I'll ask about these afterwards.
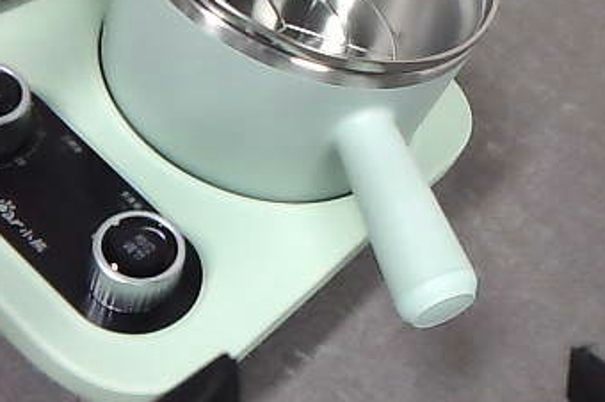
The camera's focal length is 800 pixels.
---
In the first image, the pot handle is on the right.
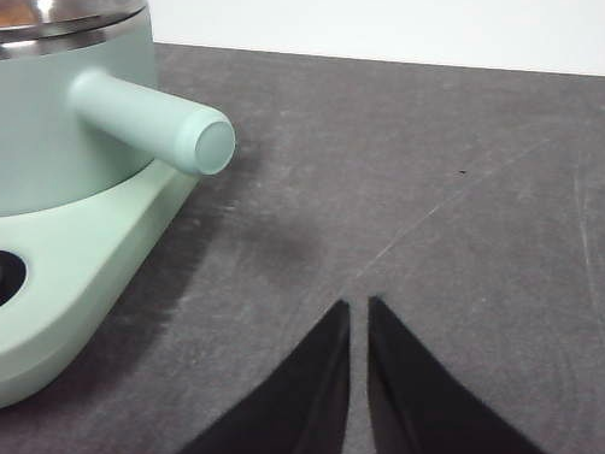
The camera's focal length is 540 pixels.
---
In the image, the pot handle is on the left.
